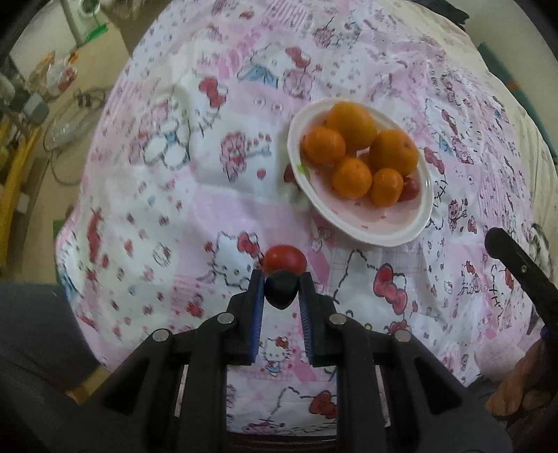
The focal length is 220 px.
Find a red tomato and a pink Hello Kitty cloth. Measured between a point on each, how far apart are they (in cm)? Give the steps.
Red tomato: pixel (279, 257), depth: about 18.0 cm
Pink Hello Kitty cloth: pixel (188, 187), depth: about 18.3 cm
Gap in the image plane: about 10.3 cm
Depth gap = 18.3 - 18.0 = 0.3 cm
Total distance = sqrt(gap in the image plane^2 + depth gap^2) = sqrt(10.3^2 + 0.3^2) = 10.3 cm
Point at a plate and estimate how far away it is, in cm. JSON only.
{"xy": [394, 225], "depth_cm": 21.9}
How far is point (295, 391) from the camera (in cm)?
15.3
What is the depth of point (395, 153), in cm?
20.7
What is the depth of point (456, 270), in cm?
21.9
